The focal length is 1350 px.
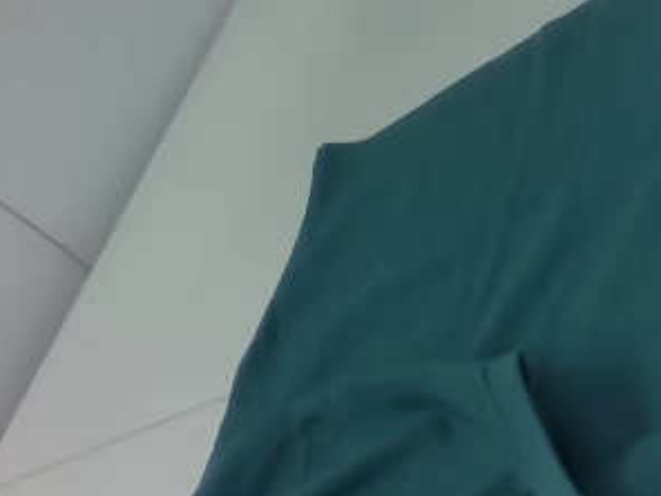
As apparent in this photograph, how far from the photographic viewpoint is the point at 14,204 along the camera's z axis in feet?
3.570

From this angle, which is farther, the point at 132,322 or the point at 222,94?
the point at 222,94

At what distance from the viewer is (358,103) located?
85.7 centimetres

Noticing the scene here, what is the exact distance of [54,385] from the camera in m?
0.987

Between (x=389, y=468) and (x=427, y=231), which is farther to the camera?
(x=427, y=231)

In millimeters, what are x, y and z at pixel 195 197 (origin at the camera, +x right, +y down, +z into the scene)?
(-100, -37, 1007)

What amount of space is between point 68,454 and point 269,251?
7.44 inches

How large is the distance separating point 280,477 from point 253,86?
19.80 inches

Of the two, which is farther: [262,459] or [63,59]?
[63,59]

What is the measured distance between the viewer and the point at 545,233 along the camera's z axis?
22.66 inches

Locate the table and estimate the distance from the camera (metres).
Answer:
[389, 34], 0.889 metres

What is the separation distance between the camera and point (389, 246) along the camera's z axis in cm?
68.2

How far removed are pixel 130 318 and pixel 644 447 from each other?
559 millimetres

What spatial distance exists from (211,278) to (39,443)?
176mm

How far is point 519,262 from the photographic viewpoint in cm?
57.7

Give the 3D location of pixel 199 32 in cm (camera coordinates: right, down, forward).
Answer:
(-12.2, -20.1, 125.6)

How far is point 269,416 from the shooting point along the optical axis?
0.667m

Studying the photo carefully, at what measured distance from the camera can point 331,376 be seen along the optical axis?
0.646 meters
